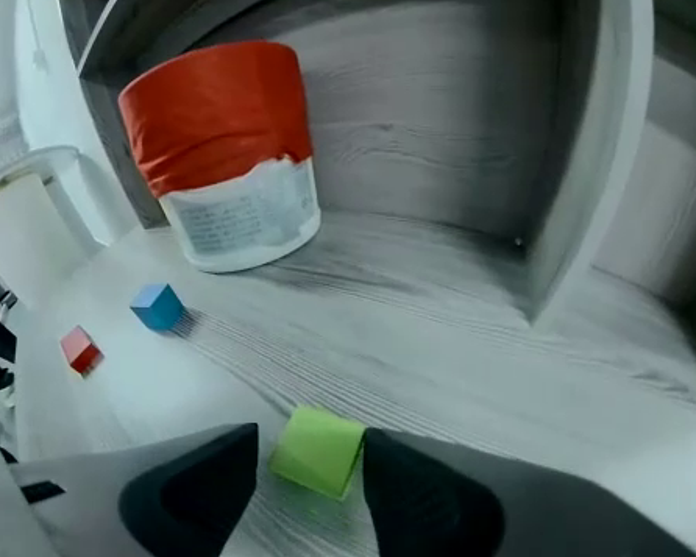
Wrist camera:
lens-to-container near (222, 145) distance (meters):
0.15
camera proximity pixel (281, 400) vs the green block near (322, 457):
green block near (322, 457)
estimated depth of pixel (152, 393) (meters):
0.12
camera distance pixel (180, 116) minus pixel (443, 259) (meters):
-0.09
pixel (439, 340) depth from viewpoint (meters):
0.15
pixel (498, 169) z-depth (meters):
0.21
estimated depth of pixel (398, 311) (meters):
0.17
